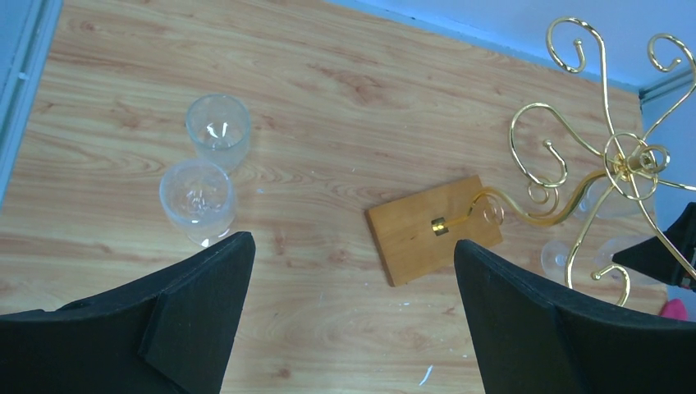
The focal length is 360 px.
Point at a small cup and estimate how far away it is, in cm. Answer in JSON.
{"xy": [196, 190], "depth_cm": 32.4}
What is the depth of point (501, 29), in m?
0.684
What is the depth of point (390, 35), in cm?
62.8
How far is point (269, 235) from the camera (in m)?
0.492
